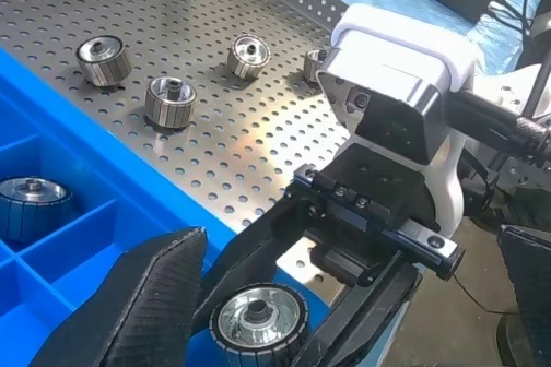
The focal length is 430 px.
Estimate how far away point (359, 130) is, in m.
0.165
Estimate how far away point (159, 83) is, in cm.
31.5
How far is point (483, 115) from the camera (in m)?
0.136
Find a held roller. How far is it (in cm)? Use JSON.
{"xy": [259, 332], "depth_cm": 14.7}
